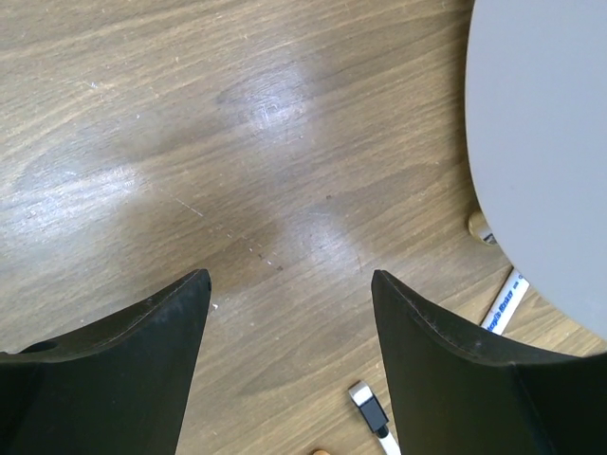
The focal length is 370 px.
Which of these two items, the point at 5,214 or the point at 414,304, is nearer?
the point at 414,304

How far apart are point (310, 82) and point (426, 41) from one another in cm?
7.6

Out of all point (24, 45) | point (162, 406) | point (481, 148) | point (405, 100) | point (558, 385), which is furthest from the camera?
point (405, 100)

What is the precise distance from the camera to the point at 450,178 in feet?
0.761

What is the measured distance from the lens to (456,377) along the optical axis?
0.070m

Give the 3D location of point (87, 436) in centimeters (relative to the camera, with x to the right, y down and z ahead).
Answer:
(-4.1, 3.9, 7.0)

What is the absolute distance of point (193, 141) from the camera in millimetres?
180

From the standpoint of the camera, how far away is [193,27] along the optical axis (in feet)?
0.565

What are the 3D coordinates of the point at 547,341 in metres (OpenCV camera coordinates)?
(0.188, 0.085, 0.286)

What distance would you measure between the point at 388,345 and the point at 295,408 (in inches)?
4.76

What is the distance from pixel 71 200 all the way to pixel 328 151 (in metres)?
0.128

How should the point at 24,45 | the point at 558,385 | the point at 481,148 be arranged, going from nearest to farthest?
the point at 558,385
the point at 24,45
the point at 481,148

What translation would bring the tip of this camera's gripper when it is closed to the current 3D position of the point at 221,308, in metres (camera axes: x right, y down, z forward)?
(-0.039, 0.022, 0.048)

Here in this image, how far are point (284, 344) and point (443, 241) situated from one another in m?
0.119

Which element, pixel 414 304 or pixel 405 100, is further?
pixel 405 100

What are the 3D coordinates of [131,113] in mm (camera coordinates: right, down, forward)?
(-80, -55, 169)

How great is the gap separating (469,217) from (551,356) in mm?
188

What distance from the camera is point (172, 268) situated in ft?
0.610

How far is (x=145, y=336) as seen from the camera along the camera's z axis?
3.59 inches

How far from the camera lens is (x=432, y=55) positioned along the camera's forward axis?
21.5 cm

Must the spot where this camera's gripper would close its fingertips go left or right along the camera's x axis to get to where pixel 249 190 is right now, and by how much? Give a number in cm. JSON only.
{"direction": "left", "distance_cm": 2.3}

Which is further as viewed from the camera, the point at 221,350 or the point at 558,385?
the point at 221,350

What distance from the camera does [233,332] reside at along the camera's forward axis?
0.202m

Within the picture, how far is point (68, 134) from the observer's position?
0.163 meters

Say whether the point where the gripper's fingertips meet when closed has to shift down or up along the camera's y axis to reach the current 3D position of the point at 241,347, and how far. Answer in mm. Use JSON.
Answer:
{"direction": "down", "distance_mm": 45}

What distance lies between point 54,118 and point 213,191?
0.074 metres

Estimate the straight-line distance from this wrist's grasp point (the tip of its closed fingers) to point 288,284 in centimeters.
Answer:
6.0
